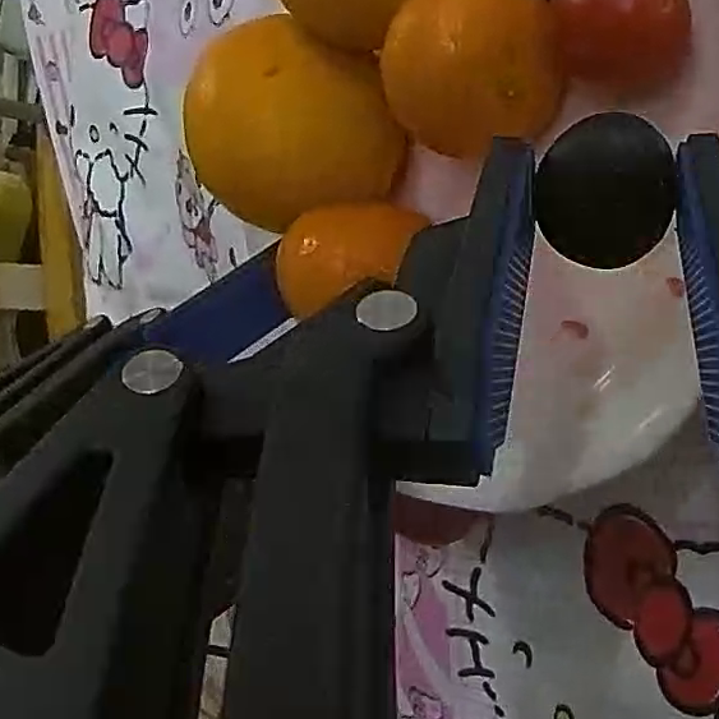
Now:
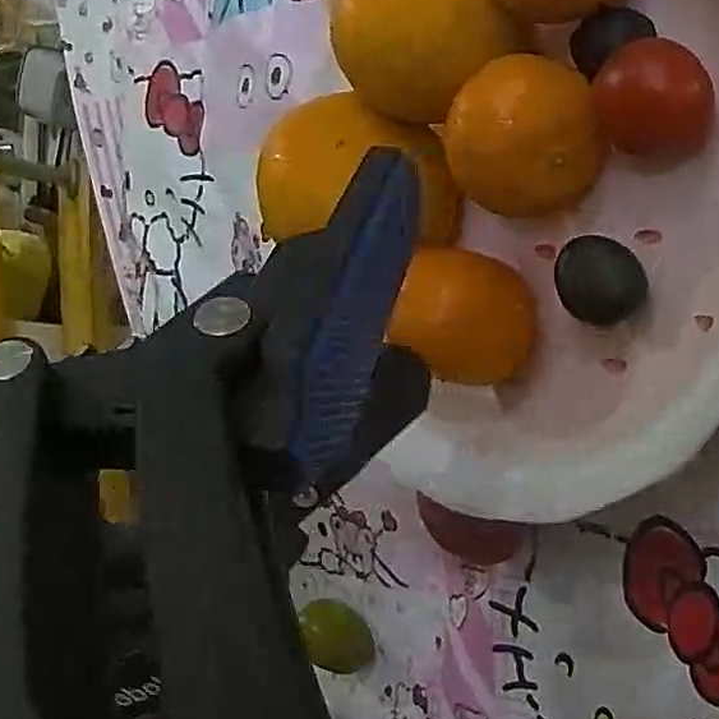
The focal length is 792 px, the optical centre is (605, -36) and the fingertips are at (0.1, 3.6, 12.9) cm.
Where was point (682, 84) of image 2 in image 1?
[653, 5]
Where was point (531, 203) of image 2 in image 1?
[480, 141]
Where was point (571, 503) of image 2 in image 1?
[528, 491]
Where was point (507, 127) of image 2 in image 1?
[450, 51]
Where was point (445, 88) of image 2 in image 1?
[383, 8]
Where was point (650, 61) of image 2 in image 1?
out of view
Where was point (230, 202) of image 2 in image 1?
[173, 137]
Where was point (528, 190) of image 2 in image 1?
[475, 126]
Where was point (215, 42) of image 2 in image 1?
out of view
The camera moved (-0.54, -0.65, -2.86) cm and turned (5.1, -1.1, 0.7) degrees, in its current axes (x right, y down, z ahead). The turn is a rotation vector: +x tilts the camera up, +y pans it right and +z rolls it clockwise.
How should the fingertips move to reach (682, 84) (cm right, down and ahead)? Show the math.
Match in image 1: (653, 5)
Lens distortion: too large to triangulate
Estimated depth ≈ 18.7 cm
Right of the camera = (x - centre x) · depth / focal length = (682 - 605) · 18.7 / 792 = 1.8 cm
Down from the camera = (y - centre y) · depth / focal length = (84 - (-36)) · 18.7 / 792 = 2.8 cm
Offset = (right, down, depth) - fingertips = (1.8, 2.8, 18.7) - (0.1, 3.6, 12.9) = (1.7, -0.8, 5.8) cm
Would the fingertips close on that exact spot? no
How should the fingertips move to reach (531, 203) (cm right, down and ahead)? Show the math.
Match in image 1: (480, 141)
Lens distortion: small
With the camera's turn undone = (480, 141) rotated by (-5.1, 1.1, -0.7) degrees = (495, 218)
Shift in x = 495 - 531 = -36 px
Pixels from centre = 495 - 605 = -110 px
Depth = (focal length · move right - pixels from centre · move ahead) / shift = (792 · (-0.54) - (-110) · (-2.86)) / (-36) = (-427.68 - 314.6) / (-36) = -742.28 / (-36) = 20.6 cm
Right of the camera ≈ -2.0 cm
Down from the camera ≈ 6.5 cm
Offset = (right, down, depth) - fingertips = (-2.0, 6.5, 20.6) - (0.1, 3.6, 12.9) = (-2.1, 2.9, 7.7) cm
Would the fingertips close on that exact spot? no
